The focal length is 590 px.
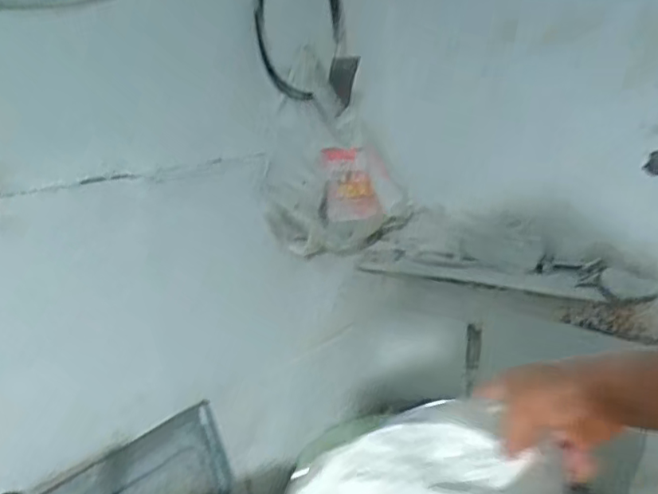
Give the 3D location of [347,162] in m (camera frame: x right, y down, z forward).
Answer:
(0.035, -0.161, 1.114)

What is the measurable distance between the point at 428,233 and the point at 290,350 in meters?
0.435

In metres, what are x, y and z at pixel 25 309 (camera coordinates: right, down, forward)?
(-0.403, 0.083, 0.780)

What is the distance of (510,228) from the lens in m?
1.284

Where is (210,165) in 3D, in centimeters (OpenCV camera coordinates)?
(-20.2, -14.0, 100.8)

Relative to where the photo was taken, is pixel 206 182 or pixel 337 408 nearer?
pixel 206 182

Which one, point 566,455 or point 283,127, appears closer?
point 566,455

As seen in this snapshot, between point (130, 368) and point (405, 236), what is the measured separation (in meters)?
0.730

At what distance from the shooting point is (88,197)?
835mm

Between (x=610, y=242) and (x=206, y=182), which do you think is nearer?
(x=206, y=182)

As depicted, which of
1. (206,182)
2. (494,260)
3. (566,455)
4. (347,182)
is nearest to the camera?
(566,455)

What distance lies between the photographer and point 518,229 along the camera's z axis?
50.11 inches

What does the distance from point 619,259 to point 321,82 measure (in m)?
0.711

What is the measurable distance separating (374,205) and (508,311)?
0.373 meters

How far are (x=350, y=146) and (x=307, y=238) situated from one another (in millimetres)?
195

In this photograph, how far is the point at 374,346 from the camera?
136.3cm

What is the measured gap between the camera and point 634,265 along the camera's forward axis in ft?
3.973

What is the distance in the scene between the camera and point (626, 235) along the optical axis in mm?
1221

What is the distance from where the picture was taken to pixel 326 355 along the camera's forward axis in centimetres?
131.9

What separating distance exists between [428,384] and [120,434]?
757 millimetres

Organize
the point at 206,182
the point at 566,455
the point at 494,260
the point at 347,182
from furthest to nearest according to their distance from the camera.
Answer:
1. the point at 494,260
2. the point at 347,182
3. the point at 206,182
4. the point at 566,455

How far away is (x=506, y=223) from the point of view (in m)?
1.291

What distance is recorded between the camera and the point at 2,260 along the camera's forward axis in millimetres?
750
